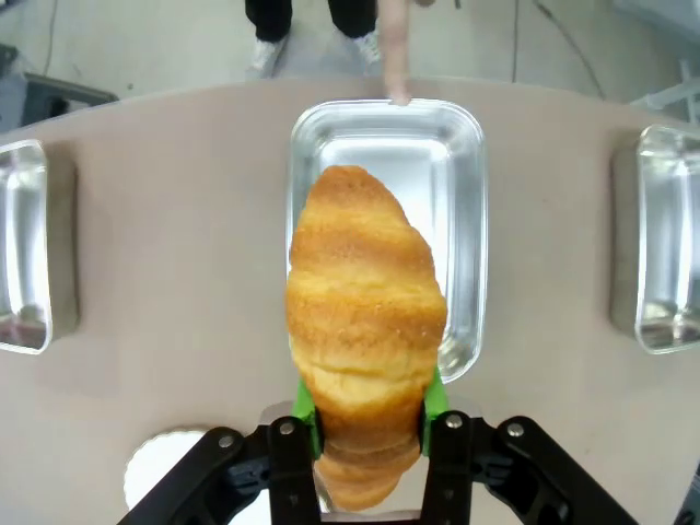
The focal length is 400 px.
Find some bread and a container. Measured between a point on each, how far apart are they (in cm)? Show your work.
Bread: at (365, 301), depth ~ 11.2 cm
Container: at (25, 181), depth ~ 29.2 cm
Difference in the image plane ~ 34.4 cm
Depth difference = 29.2 - 11.2 = 18.0 cm
Straight-line distance = sqrt(difference in the image plane**2 + depth difference**2) = sqrt(34.4**2 + 18.0**2) = 38.8 cm
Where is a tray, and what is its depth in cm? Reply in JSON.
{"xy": [657, 170], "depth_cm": 28.7}
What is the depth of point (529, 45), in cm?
109.7
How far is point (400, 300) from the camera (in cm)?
11.4
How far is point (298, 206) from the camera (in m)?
0.255
